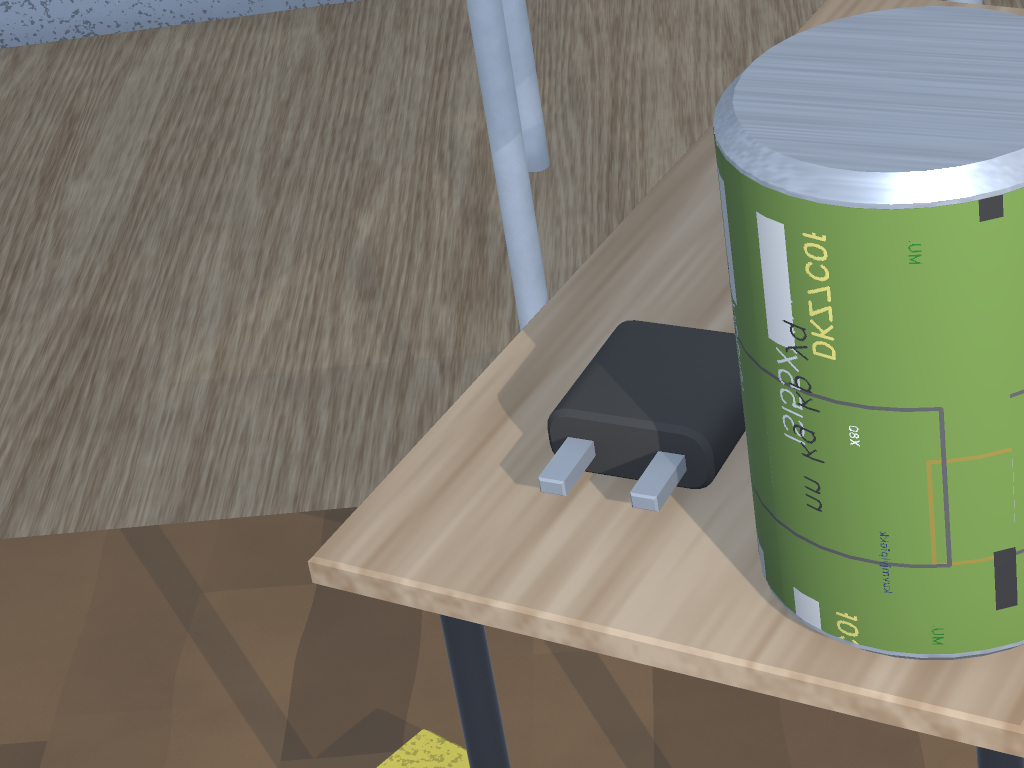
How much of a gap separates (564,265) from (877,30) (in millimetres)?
1831

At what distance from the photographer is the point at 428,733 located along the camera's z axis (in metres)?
0.80

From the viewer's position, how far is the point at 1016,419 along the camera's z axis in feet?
1.48

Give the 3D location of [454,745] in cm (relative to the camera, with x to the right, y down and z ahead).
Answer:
(-1.9, 11.6, 79.3)

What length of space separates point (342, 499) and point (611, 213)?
0.49 m

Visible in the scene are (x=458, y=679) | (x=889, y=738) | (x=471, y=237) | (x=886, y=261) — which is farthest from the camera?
(x=471, y=237)

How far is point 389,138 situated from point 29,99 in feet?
1.54

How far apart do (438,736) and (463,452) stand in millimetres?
249

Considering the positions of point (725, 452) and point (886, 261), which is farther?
point (725, 452)

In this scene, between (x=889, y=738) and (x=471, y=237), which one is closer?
(x=889, y=738)

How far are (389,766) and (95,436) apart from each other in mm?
1423

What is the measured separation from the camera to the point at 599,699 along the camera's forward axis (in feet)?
2.80

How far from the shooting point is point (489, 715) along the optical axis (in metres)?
0.59

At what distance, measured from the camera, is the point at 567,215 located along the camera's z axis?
238.3 centimetres

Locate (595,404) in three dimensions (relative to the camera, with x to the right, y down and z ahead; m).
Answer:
(0.019, 0.005, 0.548)

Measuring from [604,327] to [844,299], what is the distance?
0.17 m

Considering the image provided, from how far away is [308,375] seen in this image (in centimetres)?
220.6

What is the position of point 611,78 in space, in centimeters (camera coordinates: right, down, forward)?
(10.6, -32.4, 261.6)

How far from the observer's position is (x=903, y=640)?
48.0 centimetres

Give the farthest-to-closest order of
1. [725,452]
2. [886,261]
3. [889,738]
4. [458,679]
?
[889,738] > [458,679] > [725,452] > [886,261]

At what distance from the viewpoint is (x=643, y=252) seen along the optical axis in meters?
0.63

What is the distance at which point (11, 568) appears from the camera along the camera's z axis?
3.172ft

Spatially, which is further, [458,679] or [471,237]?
[471,237]
